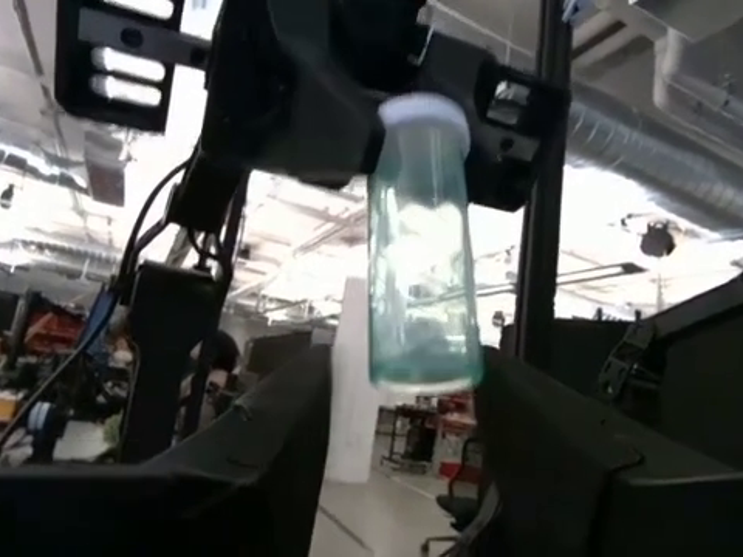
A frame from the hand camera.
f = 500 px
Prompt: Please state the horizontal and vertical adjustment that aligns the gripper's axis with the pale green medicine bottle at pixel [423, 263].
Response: 3 millimeters to the right and 21 millimeters up

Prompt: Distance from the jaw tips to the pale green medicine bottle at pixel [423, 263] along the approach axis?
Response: around 10 millimeters

